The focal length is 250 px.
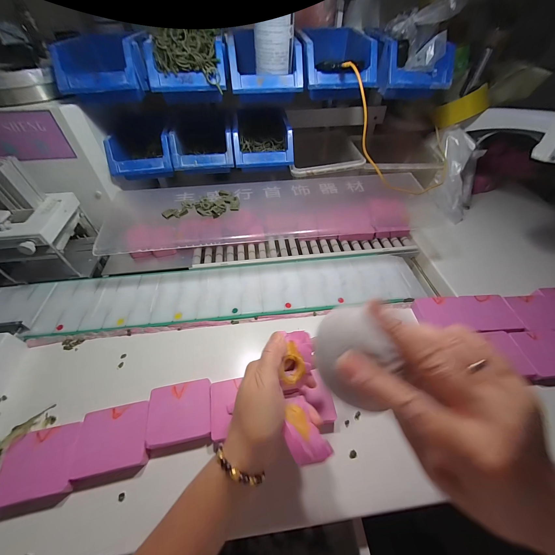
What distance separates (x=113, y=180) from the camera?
20.59 inches

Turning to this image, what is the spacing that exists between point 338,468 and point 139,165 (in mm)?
613

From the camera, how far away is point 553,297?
0.445 metres

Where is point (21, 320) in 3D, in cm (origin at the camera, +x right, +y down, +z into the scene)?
(-42.5, 7.1, 41.0)

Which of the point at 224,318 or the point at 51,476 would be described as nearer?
the point at 51,476

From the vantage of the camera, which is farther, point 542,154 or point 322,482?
point 542,154

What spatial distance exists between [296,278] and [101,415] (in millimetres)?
353

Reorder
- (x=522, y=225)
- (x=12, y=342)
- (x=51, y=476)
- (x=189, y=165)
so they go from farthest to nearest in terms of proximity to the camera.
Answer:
(x=522, y=225) → (x=189, y=165) → (x=12, y=342) → (x=51, y=476)

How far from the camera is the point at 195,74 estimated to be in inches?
16.06

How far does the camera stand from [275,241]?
566 mm

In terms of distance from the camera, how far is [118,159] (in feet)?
1.667

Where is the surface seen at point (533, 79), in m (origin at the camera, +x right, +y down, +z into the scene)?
(0.544, -0.422, 0.525)

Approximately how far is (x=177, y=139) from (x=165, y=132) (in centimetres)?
2.4

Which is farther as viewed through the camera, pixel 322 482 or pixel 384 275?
pixel 384 275

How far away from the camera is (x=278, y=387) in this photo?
231mm

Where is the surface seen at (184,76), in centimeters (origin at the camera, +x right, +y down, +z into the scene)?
(-15.3, -33.2, 40.7)

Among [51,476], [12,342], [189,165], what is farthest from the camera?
[189,165]

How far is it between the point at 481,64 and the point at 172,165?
0.662 metres

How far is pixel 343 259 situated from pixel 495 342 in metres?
0.276

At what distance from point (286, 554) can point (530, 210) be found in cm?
101.0

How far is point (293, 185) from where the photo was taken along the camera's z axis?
520 mm

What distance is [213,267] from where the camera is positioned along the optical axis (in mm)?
504

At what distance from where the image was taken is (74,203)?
19.33 inches
